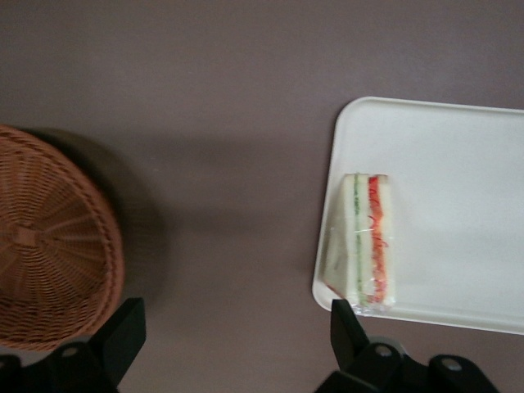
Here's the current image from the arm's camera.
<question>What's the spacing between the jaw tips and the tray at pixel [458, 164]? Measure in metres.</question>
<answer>around 0.312 m</answer>
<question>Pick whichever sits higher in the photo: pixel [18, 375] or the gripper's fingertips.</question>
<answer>the gripper's fingertips</answer>
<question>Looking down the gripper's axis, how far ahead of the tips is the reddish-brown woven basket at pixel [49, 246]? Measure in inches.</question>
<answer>around 9.5 in</answer>
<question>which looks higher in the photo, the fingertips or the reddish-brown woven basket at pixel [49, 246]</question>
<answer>the reddish-brown woven basket at pixel [49, 246]</answer>
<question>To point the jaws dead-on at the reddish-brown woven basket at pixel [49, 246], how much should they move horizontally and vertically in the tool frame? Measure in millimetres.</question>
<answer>263 mm to the left; 47 mm down</answer>
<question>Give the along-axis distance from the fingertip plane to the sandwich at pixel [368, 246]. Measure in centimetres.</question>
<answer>around 15.5 cm</answer>
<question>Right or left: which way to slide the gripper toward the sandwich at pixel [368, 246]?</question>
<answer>right</answer>
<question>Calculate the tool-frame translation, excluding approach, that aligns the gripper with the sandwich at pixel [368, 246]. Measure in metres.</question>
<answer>0.118 m to the right; 0.020 m down</answer>
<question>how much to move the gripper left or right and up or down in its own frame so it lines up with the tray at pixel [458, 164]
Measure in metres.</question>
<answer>0.231 m to the right; 0.061 m up</answer>
